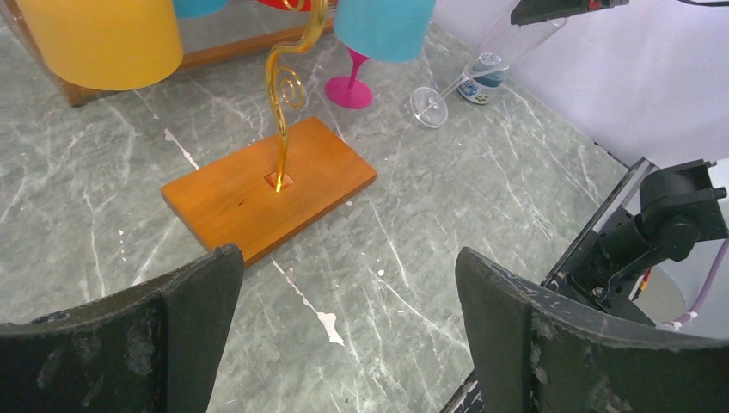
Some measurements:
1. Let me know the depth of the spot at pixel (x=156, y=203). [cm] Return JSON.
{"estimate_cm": 38.4}
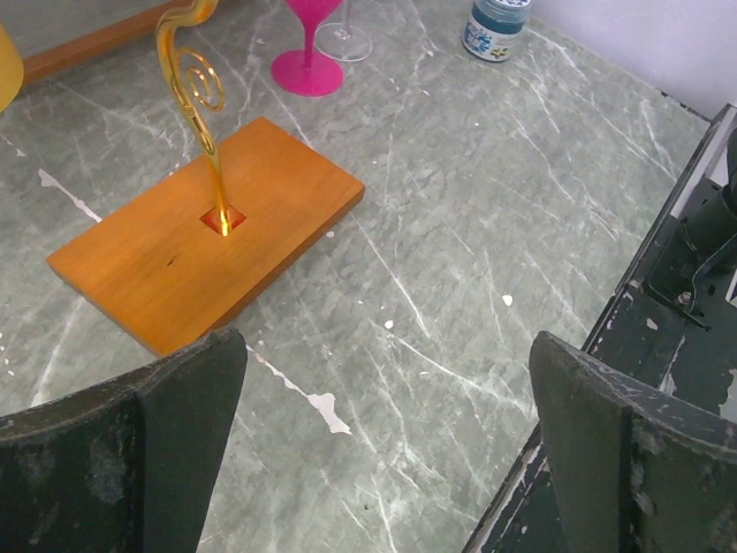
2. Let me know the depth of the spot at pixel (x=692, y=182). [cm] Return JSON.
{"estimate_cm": 53.1}
